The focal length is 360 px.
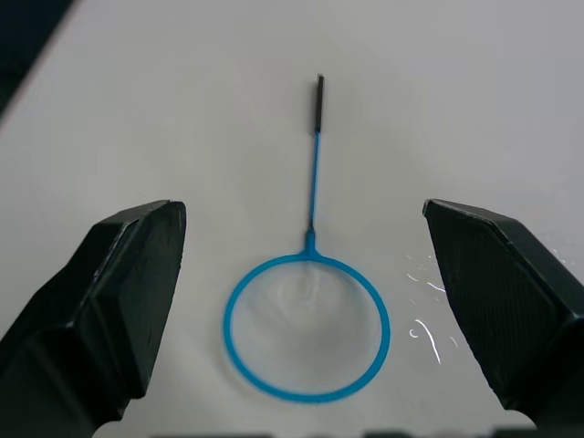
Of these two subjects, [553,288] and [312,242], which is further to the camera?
[312,242]

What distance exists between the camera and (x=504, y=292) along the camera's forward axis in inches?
2.64

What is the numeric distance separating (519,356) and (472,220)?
2.8 cm

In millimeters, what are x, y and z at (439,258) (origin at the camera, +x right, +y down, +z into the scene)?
(39, 11, 94)

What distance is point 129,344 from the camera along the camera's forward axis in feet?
0.211

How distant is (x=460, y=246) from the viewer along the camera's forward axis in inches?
3.24

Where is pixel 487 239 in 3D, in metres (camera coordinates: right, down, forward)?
(0.040, 0.005, 0.072)

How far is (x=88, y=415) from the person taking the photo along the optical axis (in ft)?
0.205

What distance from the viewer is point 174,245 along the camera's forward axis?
0.090 metres

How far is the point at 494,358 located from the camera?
0.233 ft

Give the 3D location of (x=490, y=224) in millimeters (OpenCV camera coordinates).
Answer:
(40, 2, 71)

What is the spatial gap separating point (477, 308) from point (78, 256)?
0.079m

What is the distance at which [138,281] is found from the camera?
67 millimetres

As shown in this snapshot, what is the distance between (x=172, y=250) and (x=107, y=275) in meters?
0.028

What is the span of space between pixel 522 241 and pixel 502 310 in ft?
0.045

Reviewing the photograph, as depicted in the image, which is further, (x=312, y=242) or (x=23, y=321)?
(x=312, y=242)

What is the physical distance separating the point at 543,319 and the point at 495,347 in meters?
0.014

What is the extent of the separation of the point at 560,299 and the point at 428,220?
47 millimetres

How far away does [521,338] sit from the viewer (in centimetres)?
6.4

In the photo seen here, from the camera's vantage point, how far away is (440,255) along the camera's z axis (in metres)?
0.093

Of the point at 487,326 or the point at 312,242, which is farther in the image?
the point at 312,242
